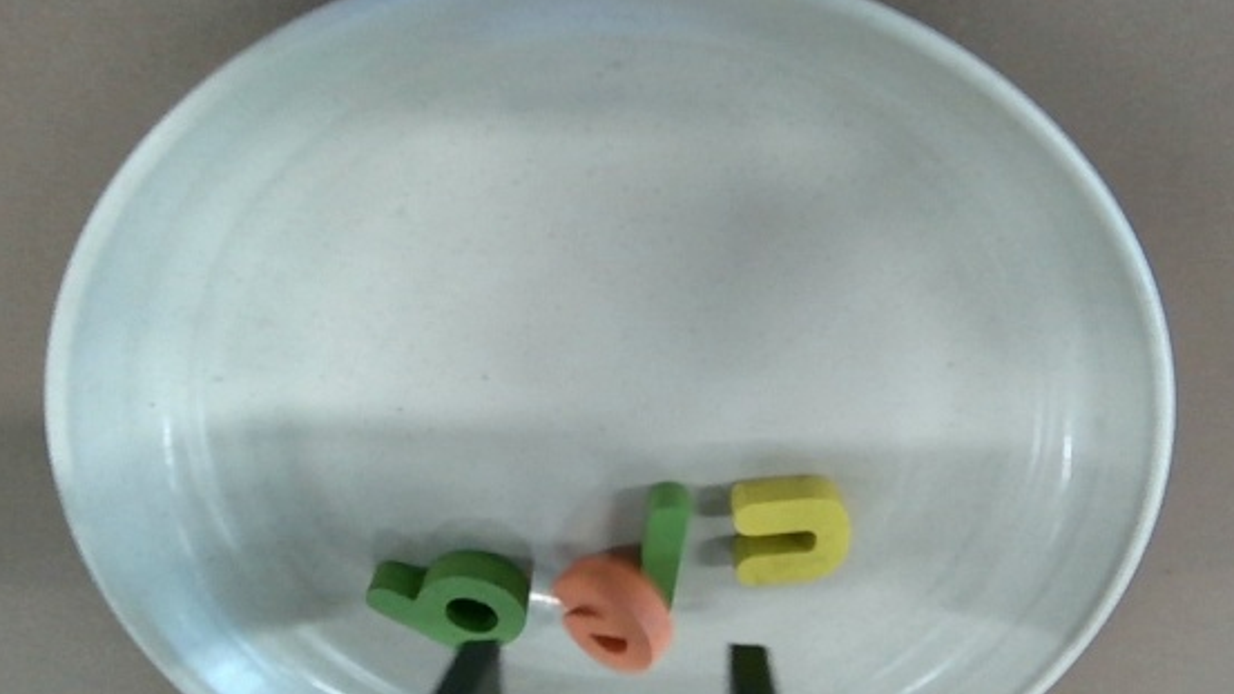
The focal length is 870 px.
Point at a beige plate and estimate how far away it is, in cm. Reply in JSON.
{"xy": [291, 239], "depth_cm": 14.8}
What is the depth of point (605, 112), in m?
0.142
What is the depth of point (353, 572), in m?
0.189
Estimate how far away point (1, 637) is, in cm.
20.4
